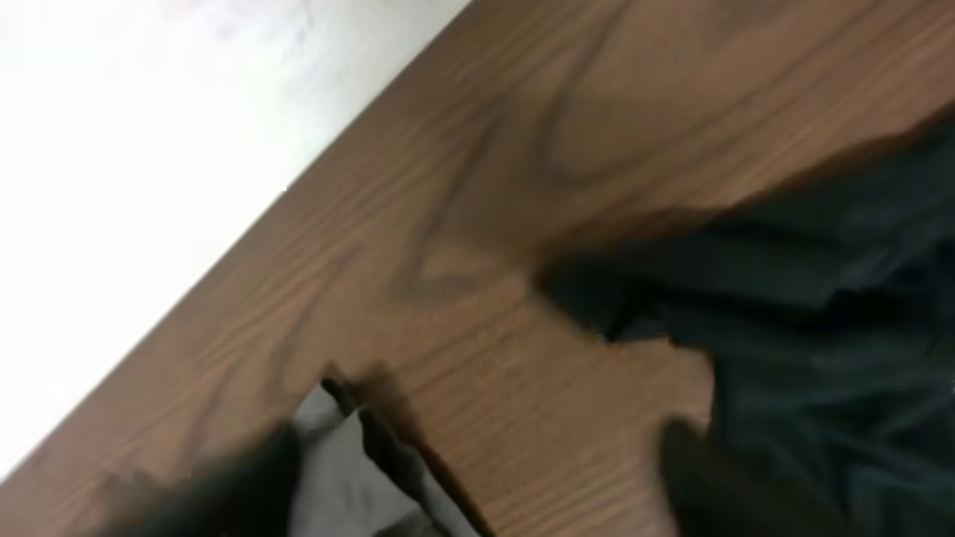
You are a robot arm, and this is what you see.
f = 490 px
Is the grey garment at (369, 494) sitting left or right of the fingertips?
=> Left
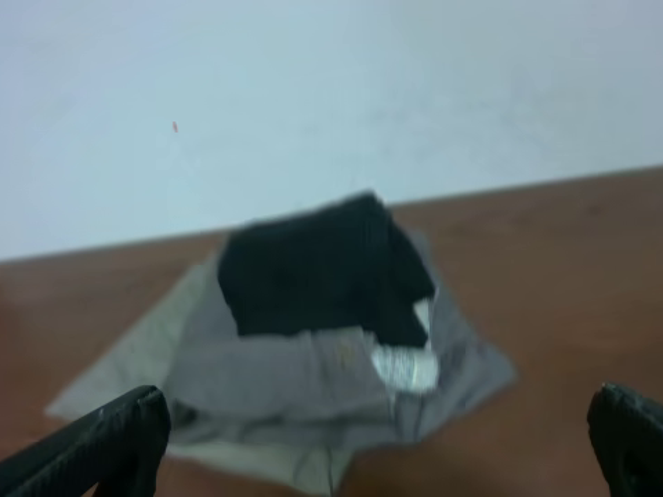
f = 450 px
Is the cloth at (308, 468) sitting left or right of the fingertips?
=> Left
